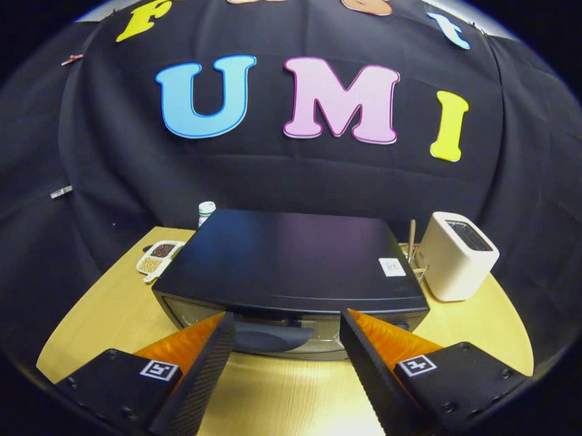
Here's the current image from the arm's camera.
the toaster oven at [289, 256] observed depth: 0.287 m.
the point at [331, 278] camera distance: 0.250 m.
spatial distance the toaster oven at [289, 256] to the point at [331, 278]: 0.066 m.
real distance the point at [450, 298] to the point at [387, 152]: 0.575 m.
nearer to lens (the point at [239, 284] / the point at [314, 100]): The point at [239, 284].
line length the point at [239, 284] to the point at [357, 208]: 0.665 m.
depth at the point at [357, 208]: 0.816 m.
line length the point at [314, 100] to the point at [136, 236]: 0.936 m.
